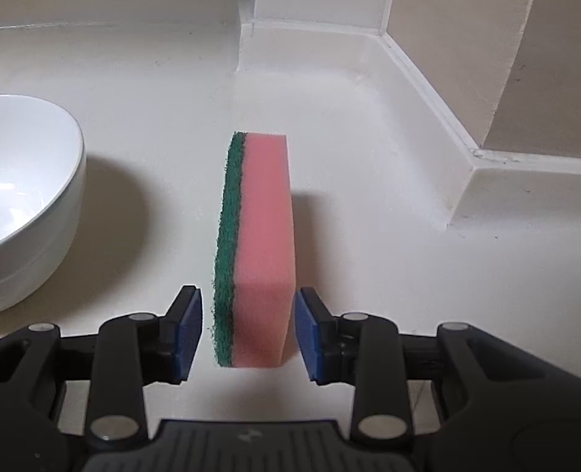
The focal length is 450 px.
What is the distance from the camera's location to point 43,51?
1.482ft

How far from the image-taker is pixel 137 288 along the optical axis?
0.252 m

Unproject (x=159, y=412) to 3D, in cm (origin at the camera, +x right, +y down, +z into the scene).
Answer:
(-6.1, 8.6, 20.3)

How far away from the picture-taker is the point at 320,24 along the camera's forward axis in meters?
0.444

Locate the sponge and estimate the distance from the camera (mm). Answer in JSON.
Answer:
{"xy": [259, 244], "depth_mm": 194}

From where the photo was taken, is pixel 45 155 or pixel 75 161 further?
pixel 45 155

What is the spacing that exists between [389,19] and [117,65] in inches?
11.75

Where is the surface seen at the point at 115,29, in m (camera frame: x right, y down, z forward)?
(-0.221, -0.261, 0.512)

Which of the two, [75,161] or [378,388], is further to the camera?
[75,161]

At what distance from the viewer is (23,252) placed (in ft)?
0.588

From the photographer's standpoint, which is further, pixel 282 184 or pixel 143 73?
pixel 143 73

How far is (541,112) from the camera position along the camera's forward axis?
0.281 m

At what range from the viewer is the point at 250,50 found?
44.9 centimetres

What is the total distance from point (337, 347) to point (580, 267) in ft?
1.018

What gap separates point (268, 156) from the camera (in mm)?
240

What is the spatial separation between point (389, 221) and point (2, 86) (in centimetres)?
39.9

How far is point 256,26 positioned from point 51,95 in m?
0.218

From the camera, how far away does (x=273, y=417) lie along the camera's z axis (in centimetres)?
21.2
